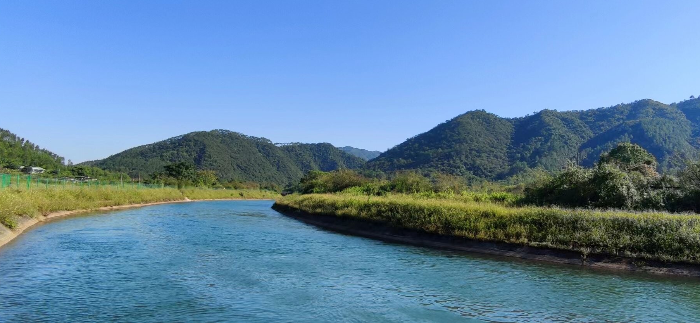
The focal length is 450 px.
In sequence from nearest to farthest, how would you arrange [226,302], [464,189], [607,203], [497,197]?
[226,302] → [607,203] → [497,197] → [464,189]

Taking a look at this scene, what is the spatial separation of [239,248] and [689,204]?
2349 centimetres

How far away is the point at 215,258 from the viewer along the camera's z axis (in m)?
19.1

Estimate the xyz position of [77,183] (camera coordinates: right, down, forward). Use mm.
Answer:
(-28193, 2262, 48032)

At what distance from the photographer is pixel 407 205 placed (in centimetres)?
2928

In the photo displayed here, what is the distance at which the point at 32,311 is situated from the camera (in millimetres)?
10647

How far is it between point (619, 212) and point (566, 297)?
34.5 ft

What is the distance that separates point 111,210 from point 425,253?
37321mm

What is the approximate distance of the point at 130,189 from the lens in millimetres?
58352

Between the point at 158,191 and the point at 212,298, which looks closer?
the point at 212,298

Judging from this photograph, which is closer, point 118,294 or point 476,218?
point 118,294

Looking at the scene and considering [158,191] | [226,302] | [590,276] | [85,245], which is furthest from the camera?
[158,191]

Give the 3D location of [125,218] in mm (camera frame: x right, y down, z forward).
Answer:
(-18579, 4682, 38422)

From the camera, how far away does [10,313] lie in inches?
410

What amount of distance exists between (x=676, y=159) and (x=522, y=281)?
830 inches

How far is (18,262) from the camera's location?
16400 mm

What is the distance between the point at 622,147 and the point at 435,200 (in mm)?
18625

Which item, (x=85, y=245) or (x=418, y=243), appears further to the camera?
(x=418, y=243)

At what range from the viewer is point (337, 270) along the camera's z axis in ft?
56.4

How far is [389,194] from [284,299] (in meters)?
31.2

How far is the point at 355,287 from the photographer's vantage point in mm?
14238

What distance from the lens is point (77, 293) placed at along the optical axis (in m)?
12.5

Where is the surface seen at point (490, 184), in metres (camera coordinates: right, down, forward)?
(15.00, 2.38, 47.58)
